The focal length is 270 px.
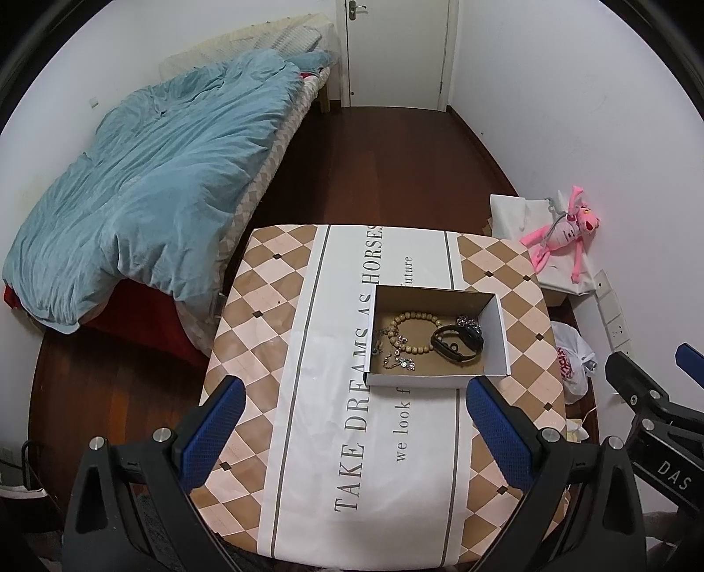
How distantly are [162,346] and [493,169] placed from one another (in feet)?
5.860

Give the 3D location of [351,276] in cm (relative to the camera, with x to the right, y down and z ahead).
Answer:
(-0.2, -3.7, 44.4)

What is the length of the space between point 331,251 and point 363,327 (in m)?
0.157

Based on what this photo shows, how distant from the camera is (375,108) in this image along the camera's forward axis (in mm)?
1915

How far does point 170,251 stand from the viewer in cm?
36.2

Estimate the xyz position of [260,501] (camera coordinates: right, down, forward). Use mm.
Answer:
(-121, 266, 265)

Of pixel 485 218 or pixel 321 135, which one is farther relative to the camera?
pixel 321 135

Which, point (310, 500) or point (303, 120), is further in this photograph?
point (303, 120)

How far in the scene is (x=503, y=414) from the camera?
0.258 feet

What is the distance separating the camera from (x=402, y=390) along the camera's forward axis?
34.6 centimetres

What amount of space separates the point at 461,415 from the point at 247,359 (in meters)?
0.315

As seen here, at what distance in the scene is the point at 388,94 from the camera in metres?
1.799

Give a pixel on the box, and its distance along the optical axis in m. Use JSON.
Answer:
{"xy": [435, 384], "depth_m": 0.318}

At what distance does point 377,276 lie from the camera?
44.1 centimetres

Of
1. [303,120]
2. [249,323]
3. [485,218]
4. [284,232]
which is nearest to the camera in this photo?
[249,323]

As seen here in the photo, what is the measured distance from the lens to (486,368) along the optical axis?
0.341 m

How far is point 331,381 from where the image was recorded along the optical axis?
13.99 inches

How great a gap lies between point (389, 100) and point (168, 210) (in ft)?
7.341

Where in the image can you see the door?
(396,48)

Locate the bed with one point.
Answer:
(281, 128)

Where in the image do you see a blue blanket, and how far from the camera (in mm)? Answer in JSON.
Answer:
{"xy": [145, 185], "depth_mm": 364}
